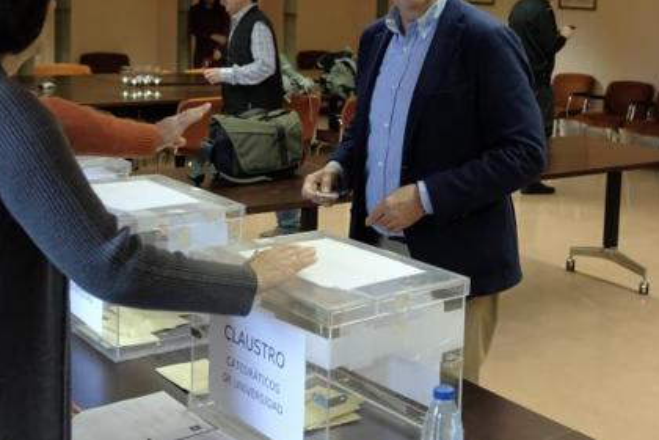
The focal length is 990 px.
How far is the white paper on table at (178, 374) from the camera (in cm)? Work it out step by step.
Opposite edges: (155, 370), (208, 360)
Physical size ≈ 10.1 cm
Apparent size = √((208 - 155)² + (370 - 360)²) = 54 px
Distance from the camera = focal length × physical size / apparent size = 990 × 10.1 / 54 = 185.2 cm
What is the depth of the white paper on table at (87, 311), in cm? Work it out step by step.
Opposite edges: (70, 281), (101, 332)
Physical size ≈ 12.6 cm
Apparent size = √((101 - 70)² + (332 - 281)²) = 60 px
Distance from the camera = focal length × physical size / apparent size = 990 × 12.6 / 60 = 207.9 cm
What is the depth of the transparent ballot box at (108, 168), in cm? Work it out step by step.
Opposite edges: (81, 168), (132, 168)
Physical size ≈ 13.4 cm
Apparent size = 132 - 81 = 51 px
Distance from the camera = focal length × physical size / apparent size = 990 × 13.4 / 51 = 260.1 cm
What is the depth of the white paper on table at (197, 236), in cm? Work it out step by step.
Opposite edges: (167, 241), (228, 230)
Physical size ≈ 12.9 cm
Apparent size = √((228 - 167)² + (241 - 230)²) = 62 px
Distance from the camera = focal length × physical size / apparent size = 990 × 12.9 / 62 = 206.0 cm
